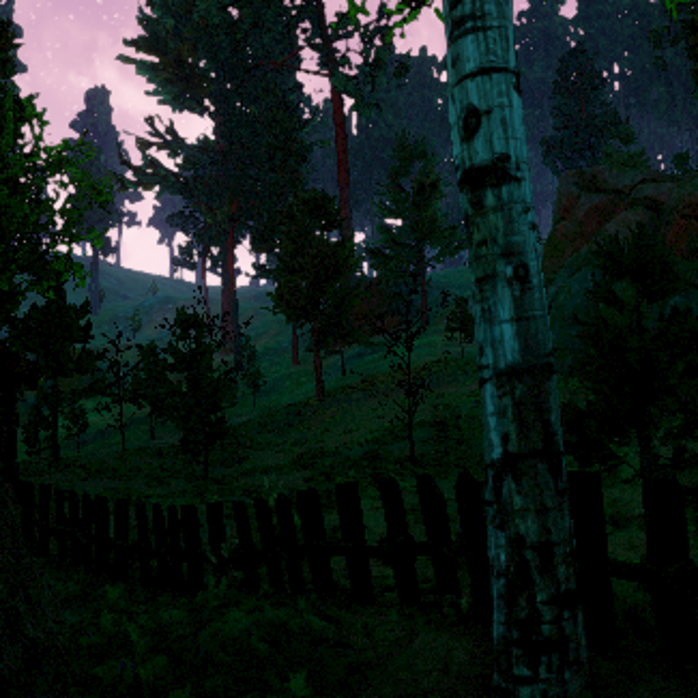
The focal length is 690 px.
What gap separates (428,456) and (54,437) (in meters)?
16.8

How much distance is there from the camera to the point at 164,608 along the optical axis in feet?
26.8

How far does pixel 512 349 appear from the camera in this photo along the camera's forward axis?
483 cm

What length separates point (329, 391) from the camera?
38426 millimetres

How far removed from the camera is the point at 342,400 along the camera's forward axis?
35486 millimetres

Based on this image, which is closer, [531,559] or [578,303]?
[531,559]

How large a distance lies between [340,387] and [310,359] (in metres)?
24.4

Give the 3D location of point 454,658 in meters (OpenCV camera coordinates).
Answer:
(0.83, 2.47, 5.60)

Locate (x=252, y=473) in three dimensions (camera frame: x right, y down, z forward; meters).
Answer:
(-3.19, 4.08, 22.54)

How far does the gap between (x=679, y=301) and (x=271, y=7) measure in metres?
57.4

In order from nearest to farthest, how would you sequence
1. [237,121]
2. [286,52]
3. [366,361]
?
[366,361] → [237,121] → [286,52]

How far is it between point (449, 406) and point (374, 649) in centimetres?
2395

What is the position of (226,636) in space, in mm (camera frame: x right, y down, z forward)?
(-1203, 2806, 6760)

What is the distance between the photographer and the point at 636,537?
11196 millimetres

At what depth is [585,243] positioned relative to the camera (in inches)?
1502

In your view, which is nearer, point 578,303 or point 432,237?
point 578,303

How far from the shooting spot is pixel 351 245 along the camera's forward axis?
119ft

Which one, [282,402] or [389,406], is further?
[282,402]

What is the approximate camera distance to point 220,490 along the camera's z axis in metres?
19.0

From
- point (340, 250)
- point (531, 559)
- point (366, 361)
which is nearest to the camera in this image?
point (531, 559)

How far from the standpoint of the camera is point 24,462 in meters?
28.1

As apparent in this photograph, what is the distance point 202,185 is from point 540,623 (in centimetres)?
6462

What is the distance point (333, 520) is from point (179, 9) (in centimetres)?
6857
